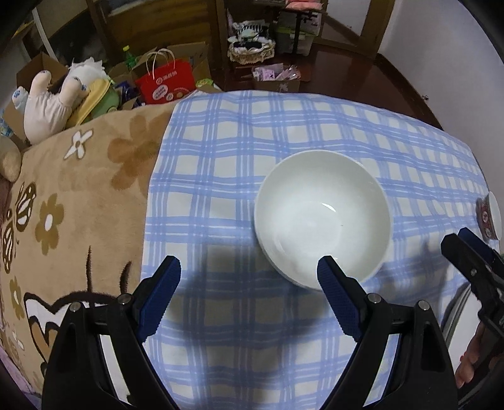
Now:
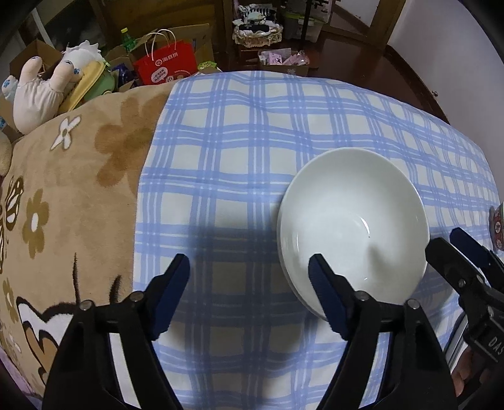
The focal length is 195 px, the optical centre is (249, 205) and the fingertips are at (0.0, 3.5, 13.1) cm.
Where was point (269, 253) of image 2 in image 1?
[253, 239]
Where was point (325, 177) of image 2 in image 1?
[295, 175]
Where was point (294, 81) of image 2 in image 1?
[277, 99]
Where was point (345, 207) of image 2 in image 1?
[317, 201]
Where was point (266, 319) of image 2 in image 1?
[251, 293]
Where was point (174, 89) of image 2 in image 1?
[175, 109]
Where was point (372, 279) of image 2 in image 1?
[344, 260]
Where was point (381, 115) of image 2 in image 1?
[354, 121]
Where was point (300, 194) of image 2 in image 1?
[273, 190]
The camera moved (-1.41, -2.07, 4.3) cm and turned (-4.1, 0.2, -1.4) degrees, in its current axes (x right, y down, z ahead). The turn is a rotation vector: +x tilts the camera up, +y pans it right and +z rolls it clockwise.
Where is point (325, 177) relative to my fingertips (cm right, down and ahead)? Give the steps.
Match in image 1: (295, 175)
Lens distortion: too large to triangulate
Depth by eye ≈ 14.4 cm
Right of the camera ≈ 6.0 cm
Down from the camera ≈ -2.2 cm
Offset = (right, down, depth) - fingertips = (6.0, -2.2, 14.4) - (0.0, 3.5, 13.1) = (6.0, -5.7, 1.3) cm
Between the fingers? no
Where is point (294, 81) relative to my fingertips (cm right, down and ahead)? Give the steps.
Match in image 1: (277, 99)
Lens distortion: too large to triangulate
Depth by eye ≈ 22.4 cm
Right of the camera ≈ 6.2 cm
Down from the camera ≈ -17.0 cm
Offset = (right, down, depth) - fingertips = (6.2, -17.0, 22.4) - (0.0, 3.5, 13.1) = (6.2, -20.5, 9.3) cm
Between the fingers? no
